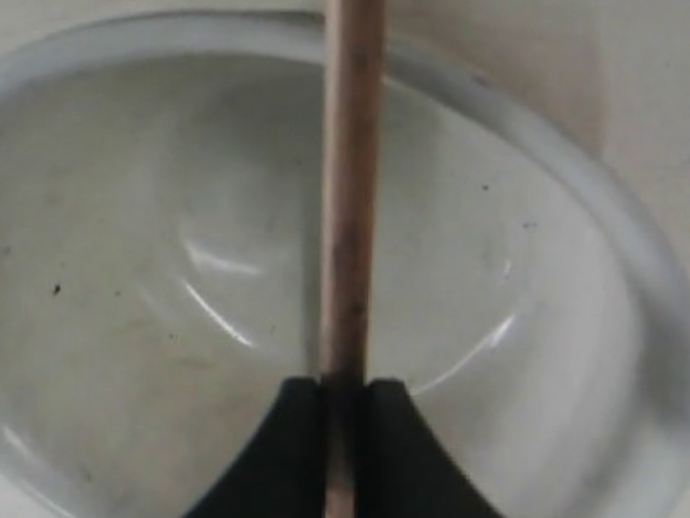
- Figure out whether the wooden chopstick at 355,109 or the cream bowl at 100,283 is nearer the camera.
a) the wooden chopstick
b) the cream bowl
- a
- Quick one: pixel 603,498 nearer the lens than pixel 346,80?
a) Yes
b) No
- b
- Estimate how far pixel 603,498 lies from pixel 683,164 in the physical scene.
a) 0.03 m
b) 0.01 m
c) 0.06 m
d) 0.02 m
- c
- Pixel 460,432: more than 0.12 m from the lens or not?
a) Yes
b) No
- a
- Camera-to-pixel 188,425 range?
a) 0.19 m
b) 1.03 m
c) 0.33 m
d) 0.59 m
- a
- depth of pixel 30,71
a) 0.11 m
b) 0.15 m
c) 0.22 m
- a
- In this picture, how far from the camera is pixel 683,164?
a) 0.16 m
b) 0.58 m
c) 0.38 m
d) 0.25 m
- a
